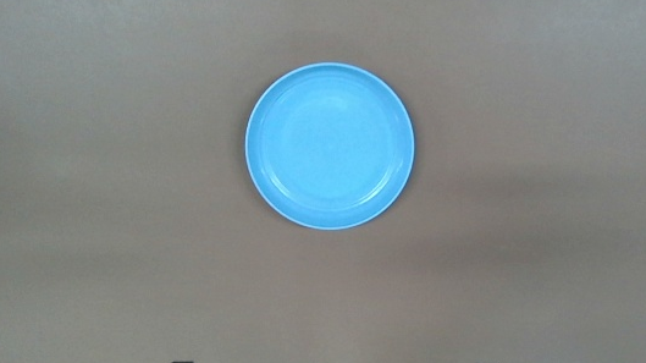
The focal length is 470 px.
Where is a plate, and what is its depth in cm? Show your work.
Position in the image: (327, 133)
Edge pixels: (246, 146), (413, 146)
Span in the image = 413 - 246 = 167 px
Physical span ≈ 19.7 cm
Depth = focal length × physical span / span in the image = 470 × 19.7 / 167 = 55.4 cm
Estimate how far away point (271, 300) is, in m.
0.628
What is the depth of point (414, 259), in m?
0.626
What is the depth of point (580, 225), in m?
0.628
